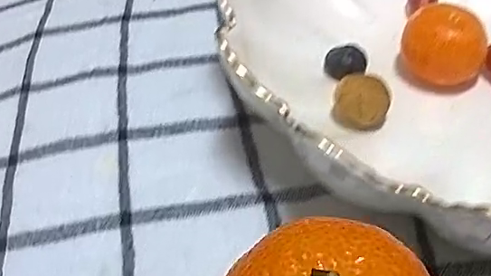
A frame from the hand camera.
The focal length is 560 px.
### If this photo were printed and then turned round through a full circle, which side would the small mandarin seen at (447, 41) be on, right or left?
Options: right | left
right

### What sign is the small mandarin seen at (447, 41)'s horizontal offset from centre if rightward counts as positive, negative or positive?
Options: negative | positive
positive

